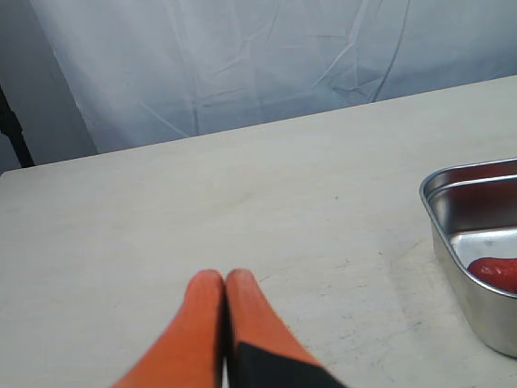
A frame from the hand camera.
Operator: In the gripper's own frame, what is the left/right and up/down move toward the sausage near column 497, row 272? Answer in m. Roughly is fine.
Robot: 0.20 right, 0.10 down
